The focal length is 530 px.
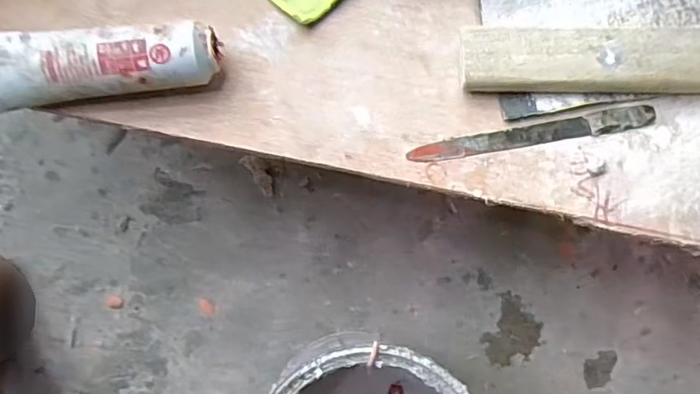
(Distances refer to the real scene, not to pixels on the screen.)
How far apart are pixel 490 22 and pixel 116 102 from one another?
23.2 cm

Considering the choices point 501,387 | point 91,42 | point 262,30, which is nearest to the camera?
point 91,42

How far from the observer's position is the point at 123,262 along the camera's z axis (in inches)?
22.00

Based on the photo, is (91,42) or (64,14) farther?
(64,14)

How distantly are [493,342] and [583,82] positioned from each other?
13.05 inches

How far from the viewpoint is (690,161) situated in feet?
1.053

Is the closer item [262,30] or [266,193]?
[262,30]

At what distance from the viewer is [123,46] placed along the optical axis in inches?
11.60

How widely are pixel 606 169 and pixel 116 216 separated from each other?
481mm

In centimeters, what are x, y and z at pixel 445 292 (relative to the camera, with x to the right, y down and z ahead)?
(10.3, 10.3, 57.0)

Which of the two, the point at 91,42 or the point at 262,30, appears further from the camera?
the point at 262,30

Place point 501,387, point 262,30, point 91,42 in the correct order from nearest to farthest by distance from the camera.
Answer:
1. point 91,42
2. point 262,30
3. point 501,387

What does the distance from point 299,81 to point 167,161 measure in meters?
0.309

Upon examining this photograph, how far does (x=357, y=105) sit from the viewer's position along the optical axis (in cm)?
32.8

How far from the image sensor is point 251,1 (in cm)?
33.8

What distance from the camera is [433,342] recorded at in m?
0.557

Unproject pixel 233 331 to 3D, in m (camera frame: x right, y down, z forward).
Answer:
(-0.122, 0.141, 0.555)

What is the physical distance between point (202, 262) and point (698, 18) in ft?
1.567

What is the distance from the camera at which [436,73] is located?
33.2 centimetres

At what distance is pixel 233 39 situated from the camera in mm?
333

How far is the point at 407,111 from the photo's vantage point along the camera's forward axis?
0.327m

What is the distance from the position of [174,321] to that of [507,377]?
1.157ft

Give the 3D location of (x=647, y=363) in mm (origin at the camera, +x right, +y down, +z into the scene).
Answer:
(313, 176, 554)
